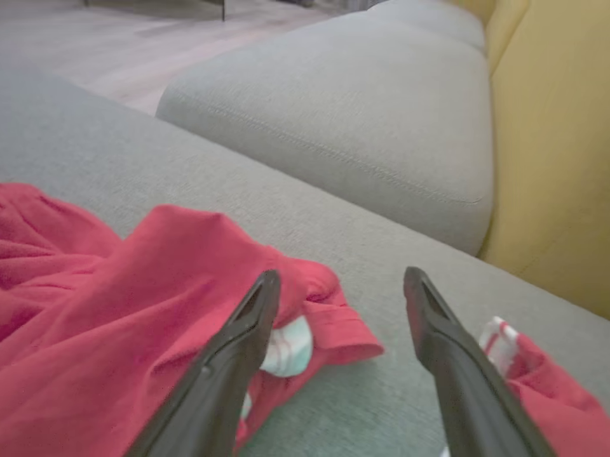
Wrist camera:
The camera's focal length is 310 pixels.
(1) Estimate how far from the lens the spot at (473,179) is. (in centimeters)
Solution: 44.5 cm.
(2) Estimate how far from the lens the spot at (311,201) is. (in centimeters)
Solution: 29.3 cm.
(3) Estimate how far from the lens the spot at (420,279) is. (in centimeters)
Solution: 9.4 cm.
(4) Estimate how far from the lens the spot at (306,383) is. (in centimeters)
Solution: 15.8 cm.
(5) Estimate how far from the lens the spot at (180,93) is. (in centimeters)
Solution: 50.4 cm.
